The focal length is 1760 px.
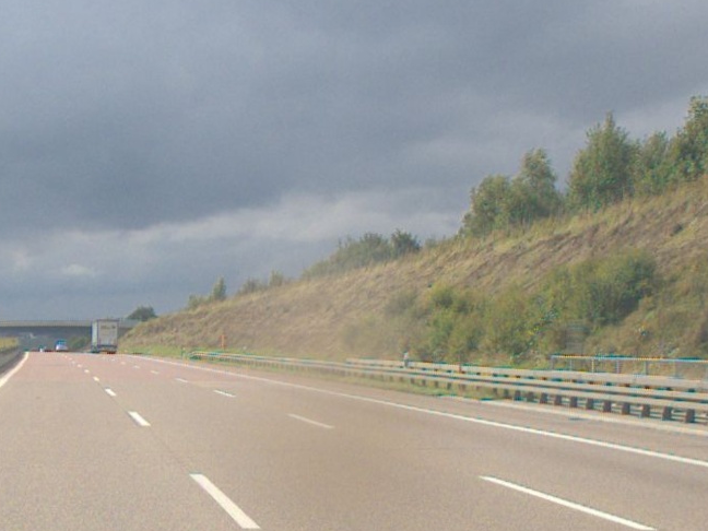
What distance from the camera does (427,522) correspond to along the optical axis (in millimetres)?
15569

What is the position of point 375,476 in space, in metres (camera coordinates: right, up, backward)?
(0.25, -2.36, -20.84)

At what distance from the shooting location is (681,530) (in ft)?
51.3

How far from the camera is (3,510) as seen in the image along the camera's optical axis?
1565 cm

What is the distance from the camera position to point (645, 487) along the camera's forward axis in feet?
66.4

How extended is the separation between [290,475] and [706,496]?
4.65m

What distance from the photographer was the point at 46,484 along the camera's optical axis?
1864cm

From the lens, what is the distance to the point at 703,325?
56395 mm

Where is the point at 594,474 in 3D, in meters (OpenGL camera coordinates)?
(2.95, -2.47, -22.25)

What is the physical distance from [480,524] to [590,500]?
9.88 ft

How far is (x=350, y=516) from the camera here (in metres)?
16.0

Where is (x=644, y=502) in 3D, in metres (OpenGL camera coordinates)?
(2.90, -2.29, -18.25)

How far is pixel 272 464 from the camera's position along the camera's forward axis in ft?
74.3

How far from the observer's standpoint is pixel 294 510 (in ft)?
54.3
